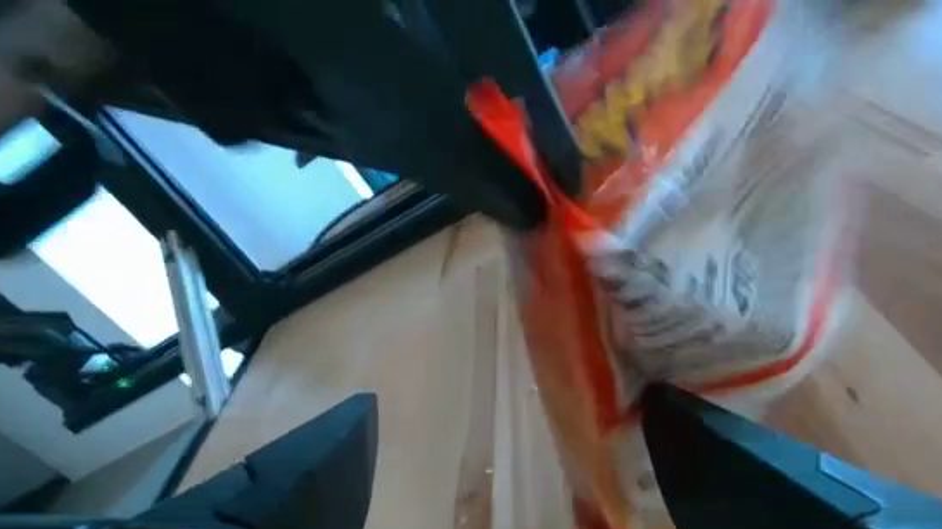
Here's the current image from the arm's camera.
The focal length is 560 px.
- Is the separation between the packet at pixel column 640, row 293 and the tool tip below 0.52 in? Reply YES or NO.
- NO
